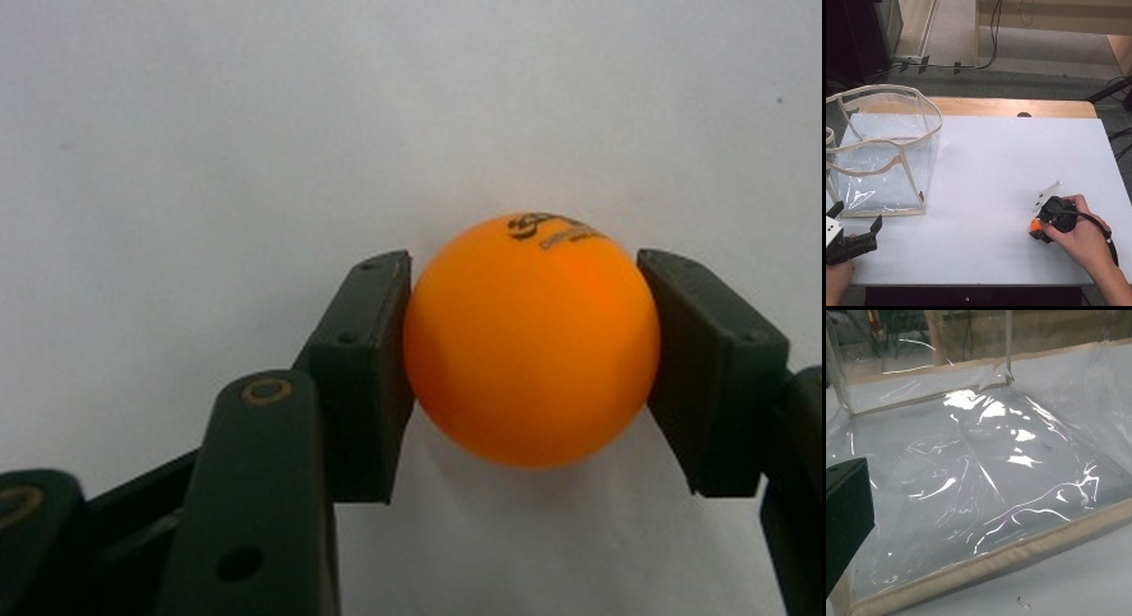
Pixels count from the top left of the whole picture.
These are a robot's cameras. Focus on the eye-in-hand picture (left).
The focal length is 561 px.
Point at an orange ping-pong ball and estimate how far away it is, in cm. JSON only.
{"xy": [530, 339], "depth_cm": 8.0}
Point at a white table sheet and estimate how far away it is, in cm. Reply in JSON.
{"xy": [196, 127], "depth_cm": 11.3}
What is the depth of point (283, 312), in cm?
11.2
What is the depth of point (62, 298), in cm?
11.3
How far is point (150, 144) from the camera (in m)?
0.113
